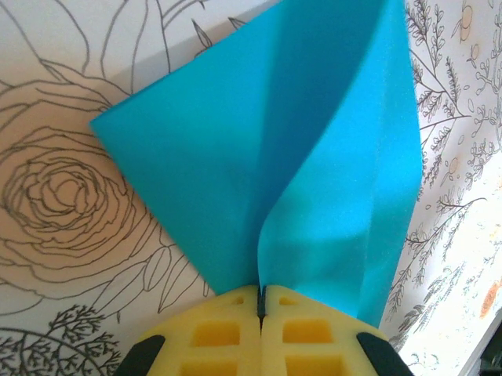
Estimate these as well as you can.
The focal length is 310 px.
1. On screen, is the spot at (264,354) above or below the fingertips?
below
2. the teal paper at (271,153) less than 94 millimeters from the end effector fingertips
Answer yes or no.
yes
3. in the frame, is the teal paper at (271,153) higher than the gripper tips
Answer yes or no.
yes
